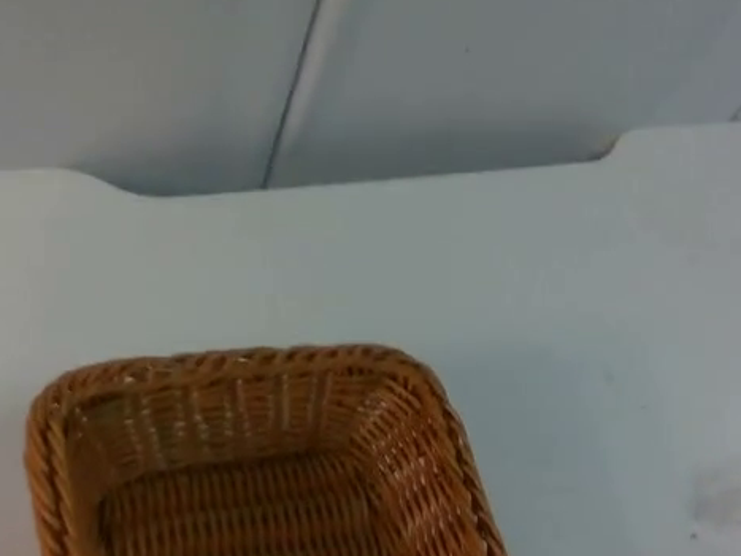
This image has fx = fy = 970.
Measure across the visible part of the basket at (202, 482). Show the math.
Real size ~ 18.9 cm
Edges: (42, 549), (502, 547)
Apparent size = sqrt((502 - 42)**2 + (549 - 547)**2) = 460 px
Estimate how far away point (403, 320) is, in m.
0.571
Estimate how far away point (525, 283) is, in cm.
61.8
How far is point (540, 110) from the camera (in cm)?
69.5
